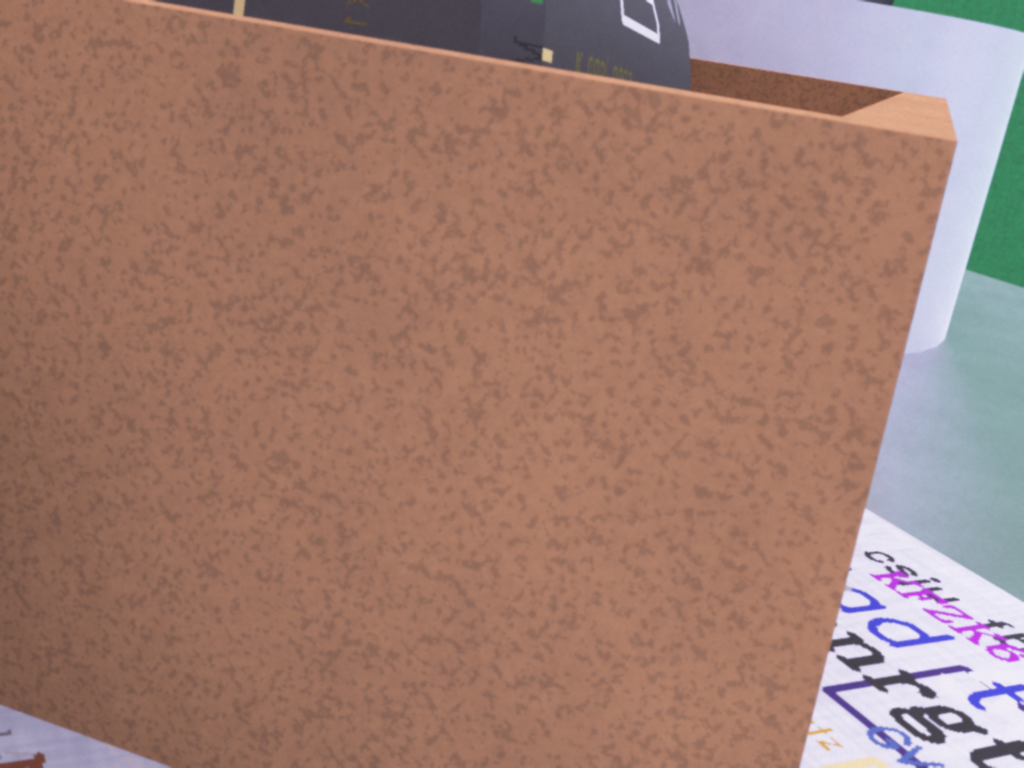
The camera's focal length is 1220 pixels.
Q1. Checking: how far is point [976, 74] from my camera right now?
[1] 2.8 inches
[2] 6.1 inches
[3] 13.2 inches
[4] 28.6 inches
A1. 3

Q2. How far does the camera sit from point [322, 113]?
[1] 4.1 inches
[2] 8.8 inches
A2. 1

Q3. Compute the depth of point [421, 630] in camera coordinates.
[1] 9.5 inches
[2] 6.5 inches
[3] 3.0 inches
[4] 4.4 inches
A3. 4

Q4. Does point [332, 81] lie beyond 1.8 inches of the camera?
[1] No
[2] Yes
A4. 2

